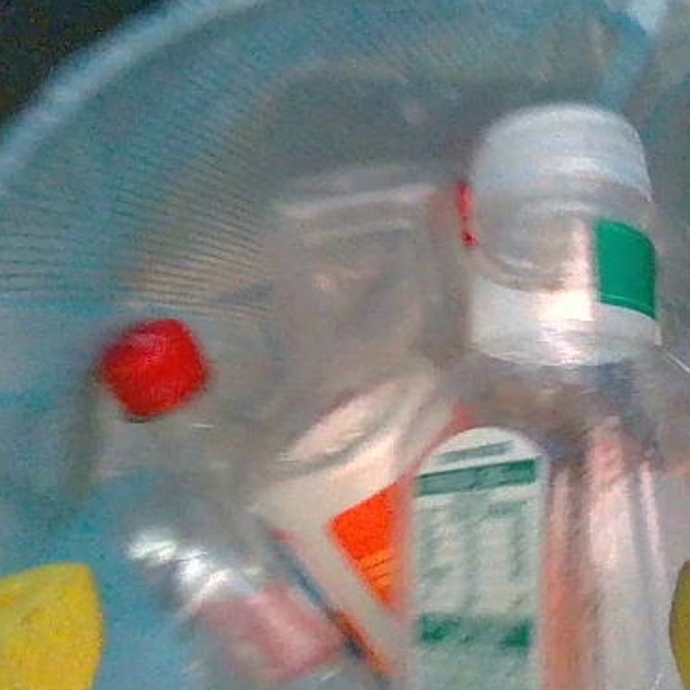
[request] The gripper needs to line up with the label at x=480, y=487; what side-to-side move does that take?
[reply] 0.017 m to the right
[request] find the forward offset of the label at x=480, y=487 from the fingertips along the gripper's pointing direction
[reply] 0.036 m
